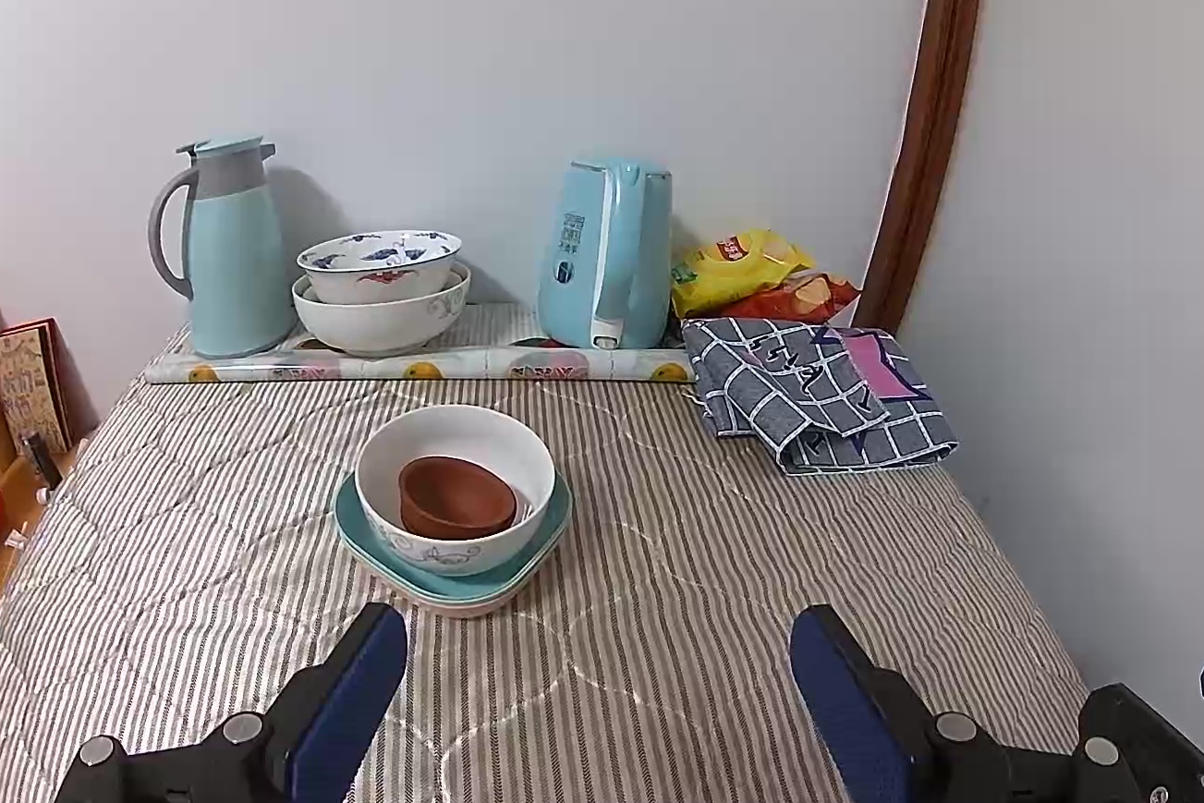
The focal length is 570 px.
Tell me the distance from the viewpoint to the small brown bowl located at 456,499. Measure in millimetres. 346 millimetres
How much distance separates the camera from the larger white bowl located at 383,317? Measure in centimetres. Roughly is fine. 49 centimetres
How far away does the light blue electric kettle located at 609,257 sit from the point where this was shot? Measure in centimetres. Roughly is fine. 49 centimetres
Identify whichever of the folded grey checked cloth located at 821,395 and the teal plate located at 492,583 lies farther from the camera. the folded grey checked cloth
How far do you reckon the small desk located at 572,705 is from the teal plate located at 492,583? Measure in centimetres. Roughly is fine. 9 centimetres
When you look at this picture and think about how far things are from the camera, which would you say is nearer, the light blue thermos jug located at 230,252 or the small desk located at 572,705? the small desk
